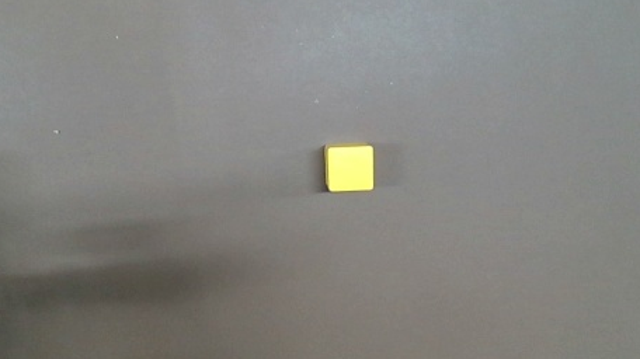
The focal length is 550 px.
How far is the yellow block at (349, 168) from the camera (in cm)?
60.7
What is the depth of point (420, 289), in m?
0.677
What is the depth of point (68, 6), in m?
0.630
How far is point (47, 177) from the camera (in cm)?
66.4
